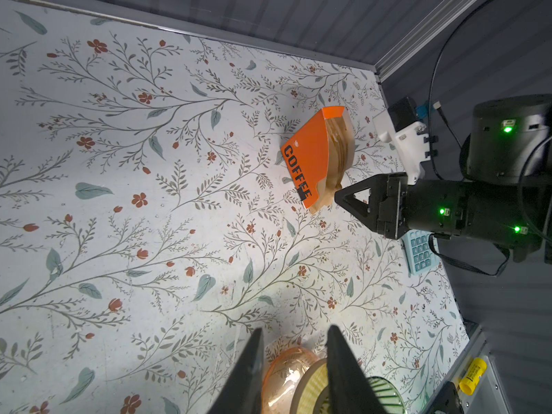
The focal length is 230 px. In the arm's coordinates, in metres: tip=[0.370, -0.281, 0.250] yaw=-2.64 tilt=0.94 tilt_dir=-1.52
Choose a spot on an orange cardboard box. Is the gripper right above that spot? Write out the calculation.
Orange cardboard box: at (319, 151)
Spot straight below the gripper: (192, 313)
Offset right in the image ≈ 0.131 m
Offset up in the image ≈ 0.204 m
Image right, in the arm's axes = (cos(yaw), sin(yaw)) = (cos(-2.64), sin(-2.64)) = (-0.877, -0.481)
Image up, in the arm's axes = (-sin(yaw), cos(yaw)) = (0.481, -0.877)
Move = offset right × image right + offset up × image up = 0.131 × (-0.877, -0.481) + 0.204 × (0.481, -0.877) = (-0.017, -0.242) m
New position = tip + move = (0.370, -0.281) + (-0.017, -0.242) = (0.353, -0.523) m
Distance to move = √((-0.017)² + (-0.242)²) = 0.243 m
Lined up (within 0.02 m)? 0.243 ≥ 0.02, so no
